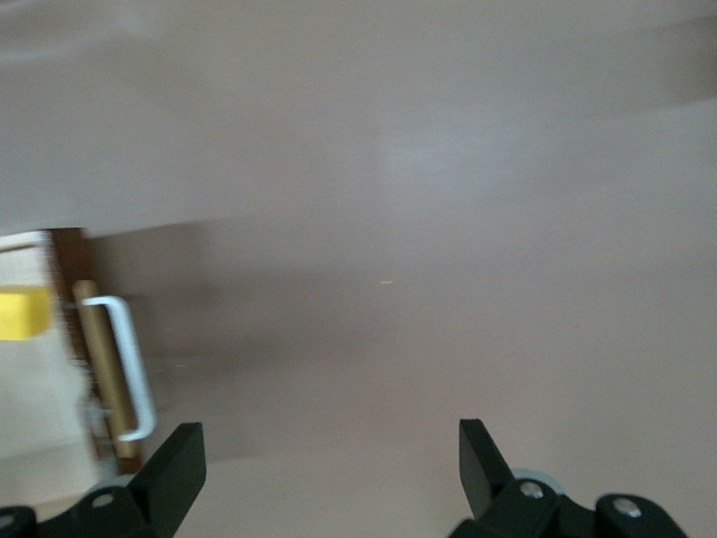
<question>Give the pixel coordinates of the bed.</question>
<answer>This photo doesn't show any bed.</answer>
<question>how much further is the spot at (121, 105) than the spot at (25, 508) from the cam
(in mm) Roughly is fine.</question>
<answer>Approximately 469mm.</answer>
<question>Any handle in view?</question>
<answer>yes</answer>
